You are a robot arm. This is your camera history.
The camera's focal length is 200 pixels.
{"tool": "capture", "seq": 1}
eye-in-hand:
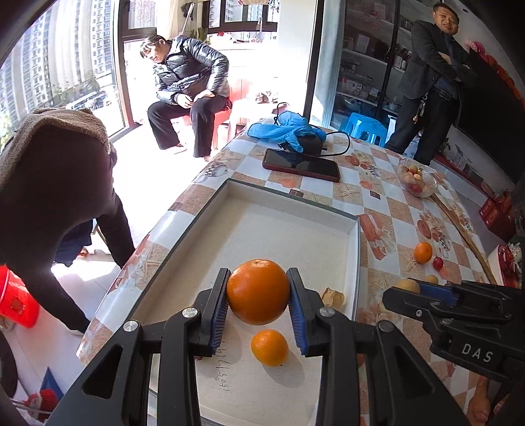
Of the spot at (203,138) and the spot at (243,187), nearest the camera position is the spot at (243,187).
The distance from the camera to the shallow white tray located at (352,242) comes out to 26 cm.
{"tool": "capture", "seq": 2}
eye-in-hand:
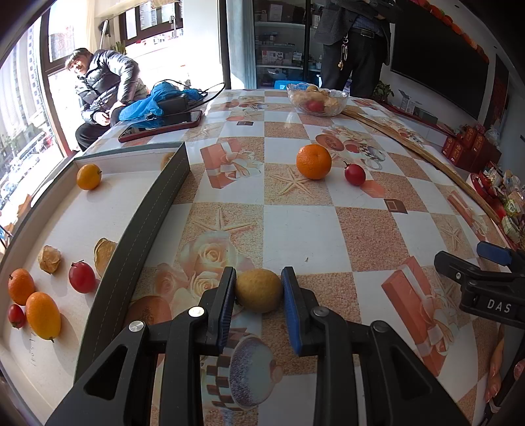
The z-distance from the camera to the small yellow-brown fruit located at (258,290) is 10 cm.
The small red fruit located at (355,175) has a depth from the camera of 19 cm.
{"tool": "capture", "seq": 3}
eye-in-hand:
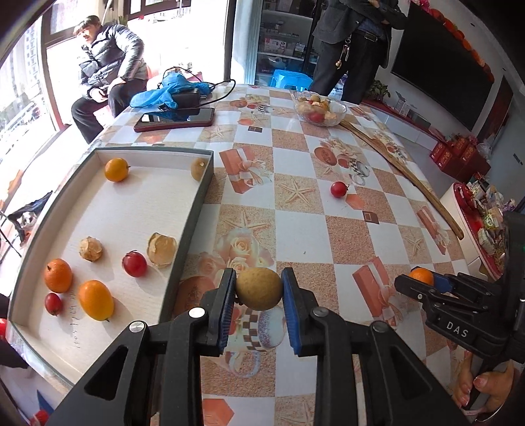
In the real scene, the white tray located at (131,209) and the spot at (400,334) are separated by 35 cm, point to point.
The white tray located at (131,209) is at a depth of 21 cm.
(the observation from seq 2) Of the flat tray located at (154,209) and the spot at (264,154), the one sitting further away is the spot at (264,154).
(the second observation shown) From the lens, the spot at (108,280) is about 9 cm away.
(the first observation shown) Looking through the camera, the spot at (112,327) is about 16 cm away.
